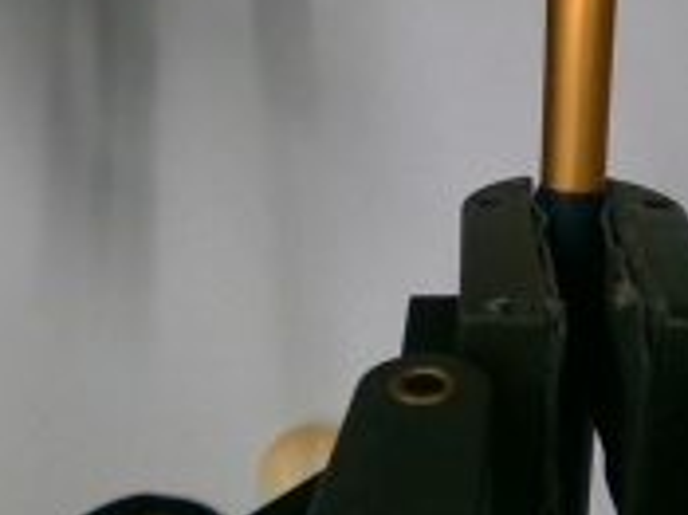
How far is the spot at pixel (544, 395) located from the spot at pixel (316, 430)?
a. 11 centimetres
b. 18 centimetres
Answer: b
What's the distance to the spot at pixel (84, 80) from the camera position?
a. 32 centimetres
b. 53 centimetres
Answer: a
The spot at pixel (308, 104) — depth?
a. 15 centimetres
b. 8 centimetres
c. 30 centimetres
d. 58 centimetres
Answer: c
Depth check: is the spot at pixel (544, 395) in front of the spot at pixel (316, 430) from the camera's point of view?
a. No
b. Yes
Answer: b
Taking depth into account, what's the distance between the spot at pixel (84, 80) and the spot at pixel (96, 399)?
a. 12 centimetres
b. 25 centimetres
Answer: a
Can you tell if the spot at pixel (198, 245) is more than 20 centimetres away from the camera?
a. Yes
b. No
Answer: a
